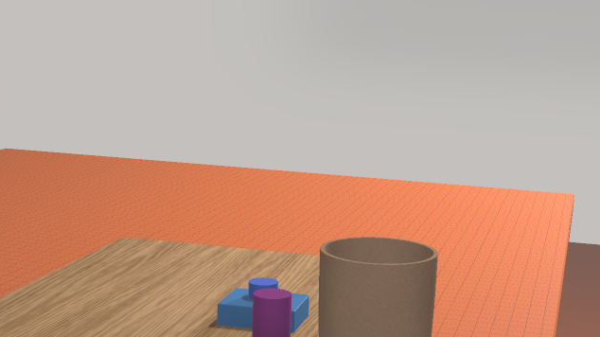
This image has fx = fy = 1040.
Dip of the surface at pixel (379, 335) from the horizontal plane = 88°
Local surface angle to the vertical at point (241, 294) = 90°
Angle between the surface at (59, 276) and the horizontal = 0°
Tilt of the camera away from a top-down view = 81°
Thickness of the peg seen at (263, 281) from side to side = 2.7 centimetres
